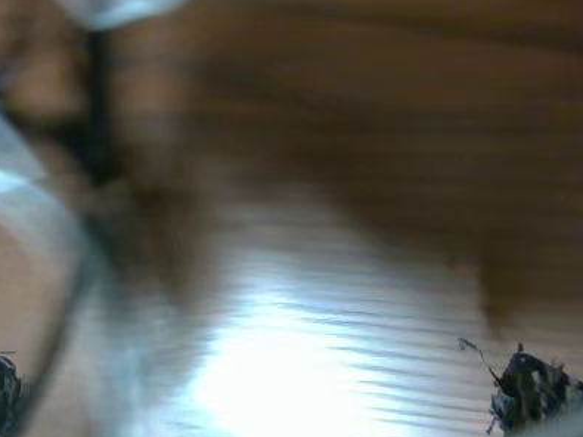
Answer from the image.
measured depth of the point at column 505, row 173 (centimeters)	11.1
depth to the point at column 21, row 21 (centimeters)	12.2
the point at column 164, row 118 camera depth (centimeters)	12.1
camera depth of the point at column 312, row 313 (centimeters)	12.3
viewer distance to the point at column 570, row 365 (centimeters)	11.5
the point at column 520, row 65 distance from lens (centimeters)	10.7
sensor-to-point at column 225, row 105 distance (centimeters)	11.8
